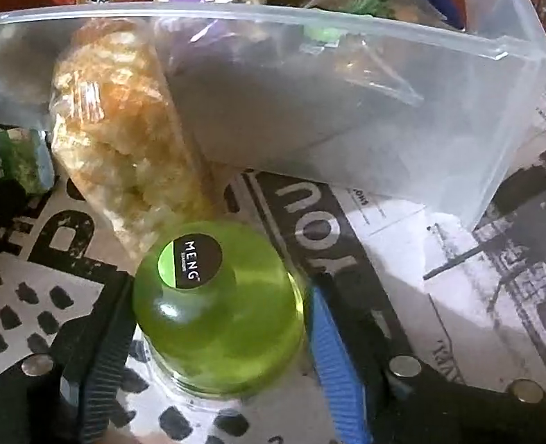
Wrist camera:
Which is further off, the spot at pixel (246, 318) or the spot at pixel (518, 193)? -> the spot at pixel (518, 193)
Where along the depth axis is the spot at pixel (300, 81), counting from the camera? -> 4.7 in
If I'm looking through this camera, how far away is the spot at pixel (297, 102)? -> 5.0 in
